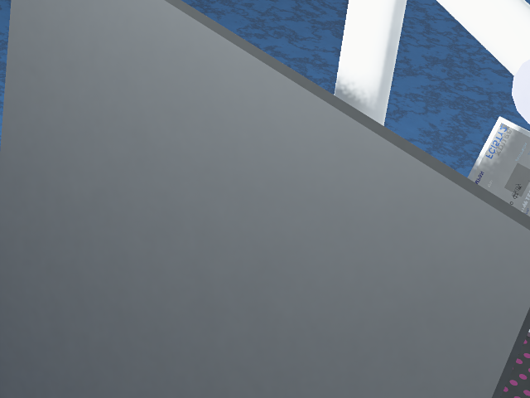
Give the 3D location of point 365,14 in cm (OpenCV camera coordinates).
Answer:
(14.3, -26.2, 144.6)

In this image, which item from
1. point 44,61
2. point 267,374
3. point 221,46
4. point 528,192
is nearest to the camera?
point 221,46

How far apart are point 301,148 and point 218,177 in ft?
0.468

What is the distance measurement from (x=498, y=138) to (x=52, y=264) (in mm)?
911

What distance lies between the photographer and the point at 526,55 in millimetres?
1379

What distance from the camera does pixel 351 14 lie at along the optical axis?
146.6 centimetres

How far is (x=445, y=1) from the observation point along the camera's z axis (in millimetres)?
1403

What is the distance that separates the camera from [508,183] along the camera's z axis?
1924 mm

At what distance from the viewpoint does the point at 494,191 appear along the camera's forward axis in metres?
1.938

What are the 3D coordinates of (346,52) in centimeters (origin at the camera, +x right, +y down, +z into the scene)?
(12.0, -21.4, 149.0)

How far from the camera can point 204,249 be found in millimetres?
1202

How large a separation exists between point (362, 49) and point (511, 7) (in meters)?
0.218

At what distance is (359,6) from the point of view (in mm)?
1448

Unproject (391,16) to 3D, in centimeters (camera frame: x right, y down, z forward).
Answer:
(18.0, -26.0, 144.6)

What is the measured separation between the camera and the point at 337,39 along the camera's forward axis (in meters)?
4.637

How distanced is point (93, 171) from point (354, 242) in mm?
452

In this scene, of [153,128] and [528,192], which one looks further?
[528,192]

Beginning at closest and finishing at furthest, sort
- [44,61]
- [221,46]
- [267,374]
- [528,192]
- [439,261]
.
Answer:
1. [439,261]
2. [221,46]
3. [267,374]
4. [44,61]
5. [528,192]

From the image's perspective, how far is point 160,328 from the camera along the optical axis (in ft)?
4.298

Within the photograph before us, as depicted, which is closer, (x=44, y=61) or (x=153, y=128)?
(x=153, y=128)

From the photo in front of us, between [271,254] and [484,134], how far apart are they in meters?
3.104

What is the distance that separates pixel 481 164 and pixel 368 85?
543 millimetres
